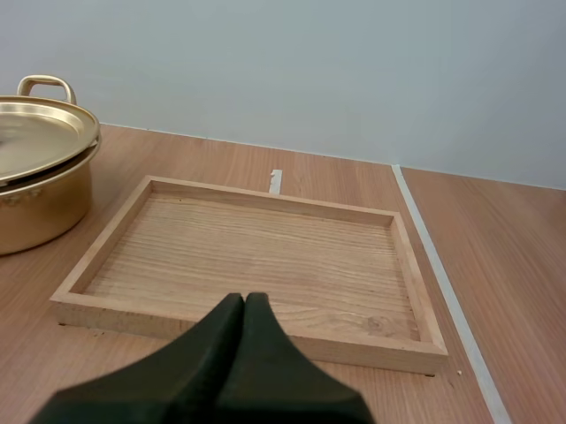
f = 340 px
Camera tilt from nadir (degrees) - 54 deg
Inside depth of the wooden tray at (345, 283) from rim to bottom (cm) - 1.7 cm
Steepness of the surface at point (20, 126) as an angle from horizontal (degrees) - 11 deg
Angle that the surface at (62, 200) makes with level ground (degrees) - 79 deg
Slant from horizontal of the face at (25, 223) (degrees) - 78 deg
